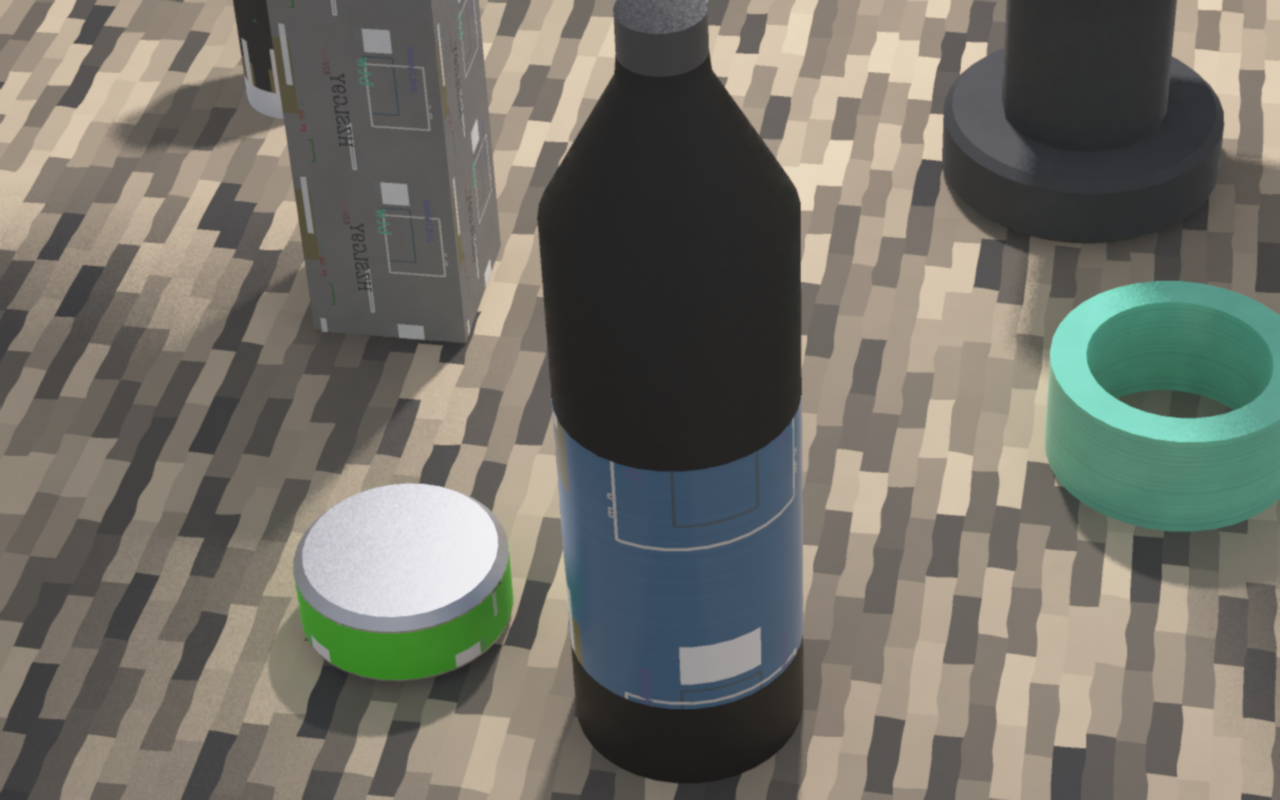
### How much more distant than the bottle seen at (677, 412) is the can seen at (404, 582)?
Around 15.5 cm, I think.

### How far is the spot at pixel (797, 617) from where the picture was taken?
Somewhere near 104.4 cm.

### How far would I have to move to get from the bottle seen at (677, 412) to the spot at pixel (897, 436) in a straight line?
Roughly 28.1 cm in a straight line.

